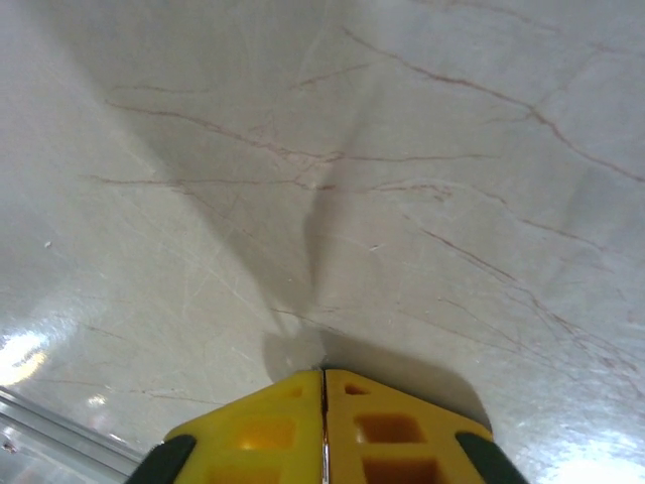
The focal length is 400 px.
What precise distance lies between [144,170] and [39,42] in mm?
30

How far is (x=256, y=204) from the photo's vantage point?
3.07 inches

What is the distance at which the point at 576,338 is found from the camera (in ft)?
0.23

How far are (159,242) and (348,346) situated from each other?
0.169ft

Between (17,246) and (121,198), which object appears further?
(17,246)

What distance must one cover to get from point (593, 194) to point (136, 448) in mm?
216

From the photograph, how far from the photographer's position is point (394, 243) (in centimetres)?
7.1

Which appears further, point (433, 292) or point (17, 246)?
point (17, 246)

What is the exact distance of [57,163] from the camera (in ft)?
0.31

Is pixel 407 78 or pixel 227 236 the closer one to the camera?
pixel 407 78

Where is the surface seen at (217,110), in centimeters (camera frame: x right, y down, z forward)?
(-1.8, -2.3, 6.9)

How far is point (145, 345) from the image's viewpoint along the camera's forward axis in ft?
0.42

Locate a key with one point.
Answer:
[325,466]

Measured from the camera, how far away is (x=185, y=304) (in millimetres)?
107

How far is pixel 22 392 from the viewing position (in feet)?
0.69

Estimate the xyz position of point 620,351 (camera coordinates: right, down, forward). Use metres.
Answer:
(0.051, 0.018, 0.067)

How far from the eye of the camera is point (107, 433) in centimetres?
19.6

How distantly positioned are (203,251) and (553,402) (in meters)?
0.08
